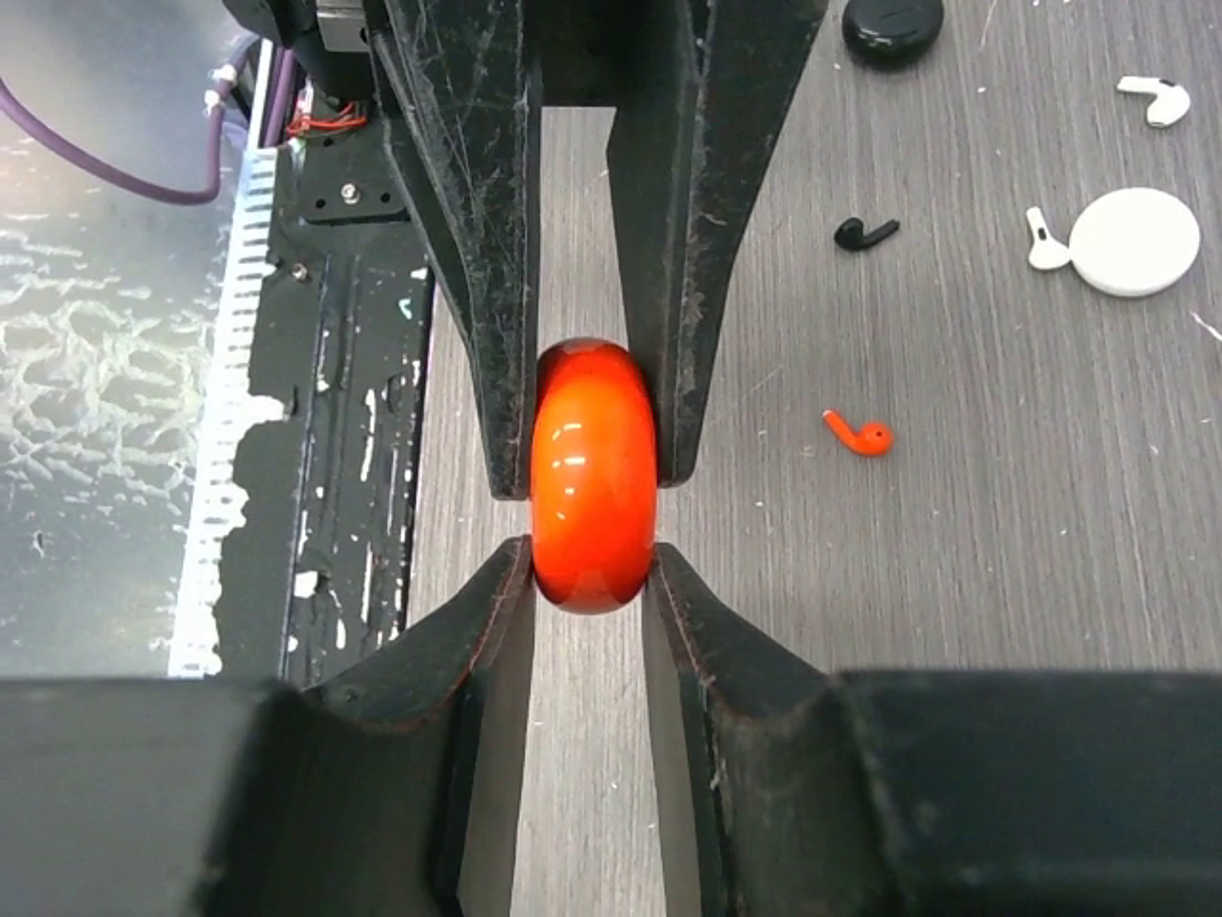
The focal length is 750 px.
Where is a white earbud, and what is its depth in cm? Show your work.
Position in the image: (1173, 100)
Endpoints: (1140, 77), (1177, 119)
Size in pixels = √((1177 − 1140)² + (119 − 77)²) = 56 px
Real size ≈ 2.6 cm
Depth = focal length × real size ÷ size in pixels = 750 × 2.6 ÷ 56 = 34.8 cm
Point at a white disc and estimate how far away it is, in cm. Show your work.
Position in the image: (1135, 239)
Endpoints: (1135, 188), (1135, 297)
Size in pixels = 297 − 188 = 109 px
Real size ≈ 4.9 cm
Depth = focal length × real size ÷ size in pixels = 750 × 4.9 ÷ 109 = 33.7 cm
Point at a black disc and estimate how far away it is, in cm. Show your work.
Position in the image: (888, 33)
Endpoints: (844, 35), (936, 35)
Size in pixels = 936 − 844 = 92 px
Real size ≈ 4.4 cm
Depth = focal length × real size ÷ size in pixels = 750 × 4.4 ÷ 92 = 35.9 cm
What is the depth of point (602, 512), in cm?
11.5
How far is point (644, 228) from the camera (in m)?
0.126
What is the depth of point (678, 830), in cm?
8.2
